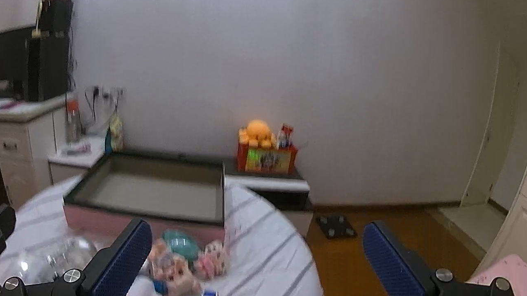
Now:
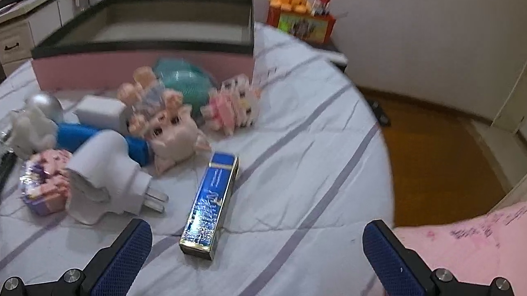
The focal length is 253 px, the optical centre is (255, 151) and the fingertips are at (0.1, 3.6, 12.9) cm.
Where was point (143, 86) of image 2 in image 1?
[159, 252]
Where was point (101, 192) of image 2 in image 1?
out of view
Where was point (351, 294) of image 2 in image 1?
out of view
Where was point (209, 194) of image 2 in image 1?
out of view
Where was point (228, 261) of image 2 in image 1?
out of view
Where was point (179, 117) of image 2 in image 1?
[183, 270]
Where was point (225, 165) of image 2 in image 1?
out of view
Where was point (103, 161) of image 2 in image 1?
[145, 295]
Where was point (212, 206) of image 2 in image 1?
out of view
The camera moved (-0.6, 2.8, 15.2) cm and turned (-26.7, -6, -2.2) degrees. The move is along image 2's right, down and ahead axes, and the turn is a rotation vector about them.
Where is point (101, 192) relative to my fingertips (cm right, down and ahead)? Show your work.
Match in image 1: out of view, so can't triangulate
Depth by eye ≈ 13.7 cm
Right of the camera ≈ -9.7 cm
Down from the camera ≈ 2.6 cm
From the fingertips = (right, down, depth) - fingertips = (-9.7, 2.6, 13.7) - (0.1, 3.6, 12.9) = (-9.8, -1.0, 0.8) cm
Would closing now pinch that exact spot? no
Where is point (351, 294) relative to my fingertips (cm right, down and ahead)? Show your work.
Match in image 1: out of view, so can't triangulate
Depth by eye ≈ 13.7 cm
Right of the camera ≈ 6.3 cm
Down from the camera ≈ 9.4 cm
From the fingertips = (right, down, depth) - fingertips = (6.3, 9.4, 13.7) - (0.1, 3.6, 12.9) = (6.2, 5.8, 0.8) cm
Would closing now pinch that exact spot? no
